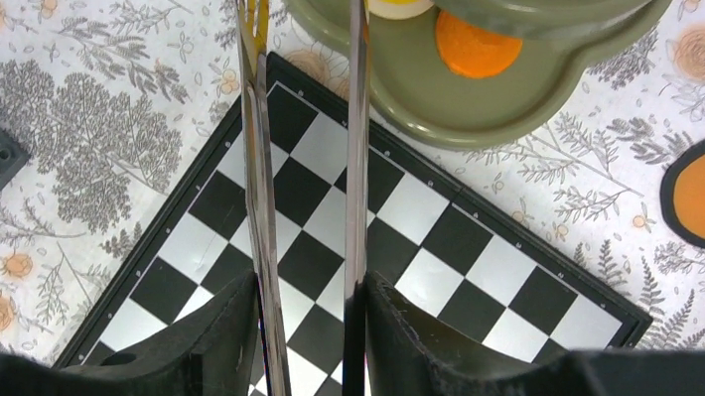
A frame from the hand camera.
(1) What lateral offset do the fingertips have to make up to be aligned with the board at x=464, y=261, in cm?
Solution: right: 10.3 cm
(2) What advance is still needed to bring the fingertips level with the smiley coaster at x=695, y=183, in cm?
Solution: 13.8 cm
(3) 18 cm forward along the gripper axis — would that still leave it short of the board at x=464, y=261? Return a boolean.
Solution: false
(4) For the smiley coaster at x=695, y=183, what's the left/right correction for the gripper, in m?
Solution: right: 0.275 m
